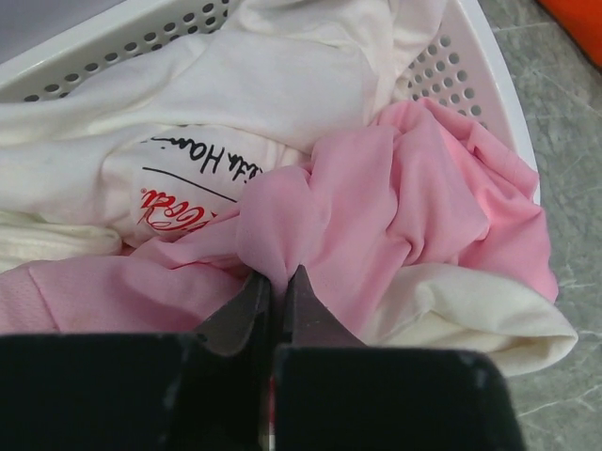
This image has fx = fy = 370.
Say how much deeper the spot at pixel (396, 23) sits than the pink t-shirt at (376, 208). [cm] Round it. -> Around 4 cm
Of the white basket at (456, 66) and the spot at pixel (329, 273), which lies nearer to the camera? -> The spot at pixel (329, 273)
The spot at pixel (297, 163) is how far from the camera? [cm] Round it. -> Around 19 cm
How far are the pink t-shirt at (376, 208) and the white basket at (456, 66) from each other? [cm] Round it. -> Around 12 cm
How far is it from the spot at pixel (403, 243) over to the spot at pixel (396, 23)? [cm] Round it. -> Around 13 cm
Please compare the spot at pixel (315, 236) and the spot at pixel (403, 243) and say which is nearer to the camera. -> The spot at pixel (315, 236)
